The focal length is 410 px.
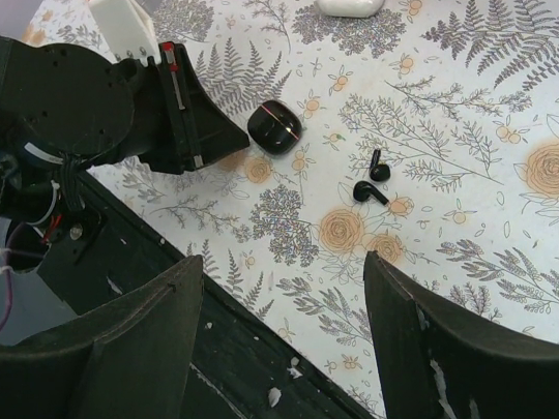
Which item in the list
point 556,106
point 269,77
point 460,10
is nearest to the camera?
point 556,106

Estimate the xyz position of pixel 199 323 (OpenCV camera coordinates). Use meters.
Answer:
(-0.079, 0.112, 0.399)

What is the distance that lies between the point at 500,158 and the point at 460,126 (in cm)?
4.2

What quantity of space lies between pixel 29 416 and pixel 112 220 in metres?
0.453

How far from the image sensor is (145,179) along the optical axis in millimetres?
466

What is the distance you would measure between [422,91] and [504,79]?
64 millimetres

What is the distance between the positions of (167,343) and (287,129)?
297 millimetres

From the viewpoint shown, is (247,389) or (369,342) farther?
(247,389)

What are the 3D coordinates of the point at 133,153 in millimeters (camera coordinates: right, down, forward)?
(-109, -42, 305)

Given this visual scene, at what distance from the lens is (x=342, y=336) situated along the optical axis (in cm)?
33.7

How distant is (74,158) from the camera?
211 mm

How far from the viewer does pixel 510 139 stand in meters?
0.316

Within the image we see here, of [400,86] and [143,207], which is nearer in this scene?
[400,86]

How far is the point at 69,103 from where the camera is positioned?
20.1cm

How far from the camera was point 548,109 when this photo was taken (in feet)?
1.017

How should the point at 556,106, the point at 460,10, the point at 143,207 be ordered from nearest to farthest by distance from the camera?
the point at 556,106 → the point at 460,10 → the point at 143,207

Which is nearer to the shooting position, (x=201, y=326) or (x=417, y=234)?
(x=417, y=234)

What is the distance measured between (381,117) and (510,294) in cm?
18.0

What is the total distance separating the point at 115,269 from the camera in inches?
18.06

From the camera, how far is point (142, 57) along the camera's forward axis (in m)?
0.305

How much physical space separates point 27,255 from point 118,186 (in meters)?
0.166

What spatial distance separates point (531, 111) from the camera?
1.031ft

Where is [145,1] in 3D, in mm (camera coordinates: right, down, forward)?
(-95, -147, 288)
